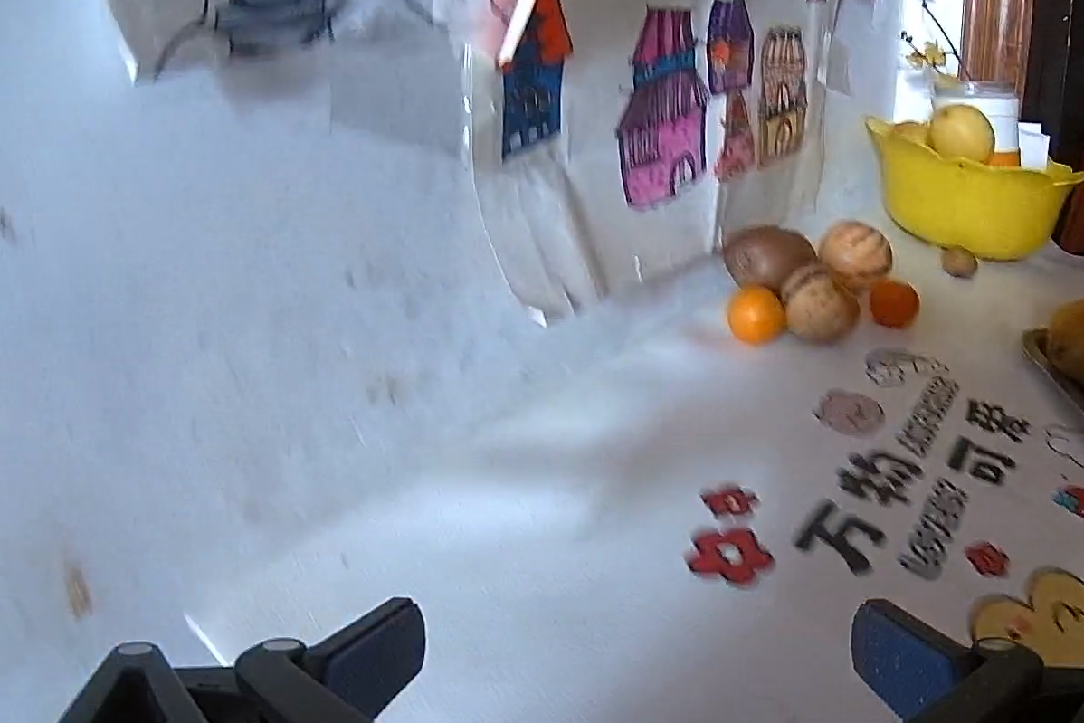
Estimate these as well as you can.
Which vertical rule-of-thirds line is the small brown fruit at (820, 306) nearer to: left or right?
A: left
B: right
B

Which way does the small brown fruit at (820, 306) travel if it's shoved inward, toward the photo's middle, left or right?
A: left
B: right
A

